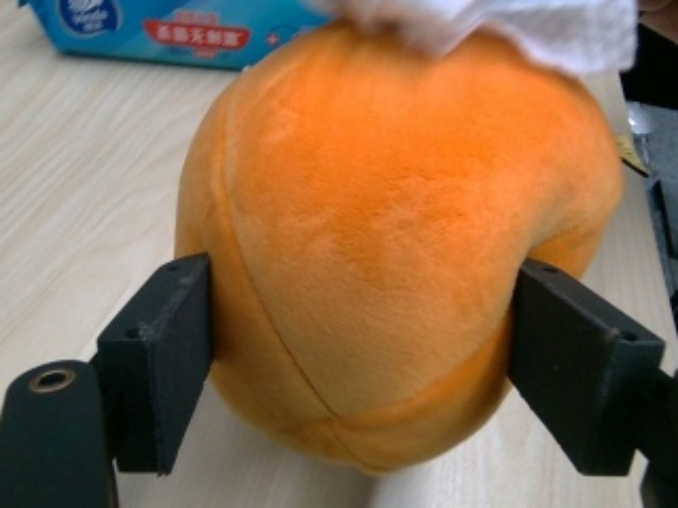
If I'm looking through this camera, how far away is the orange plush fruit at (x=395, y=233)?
7.3 centimetres
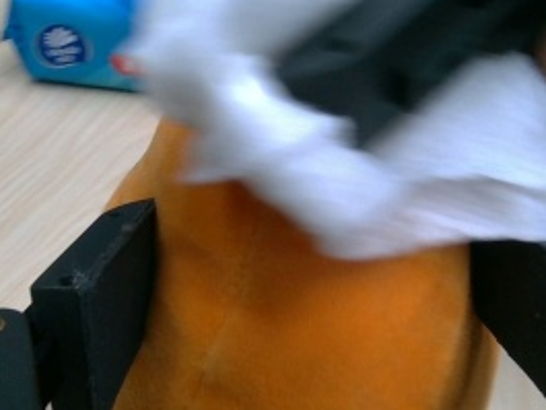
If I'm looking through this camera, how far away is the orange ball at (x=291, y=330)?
7.4 centimetres
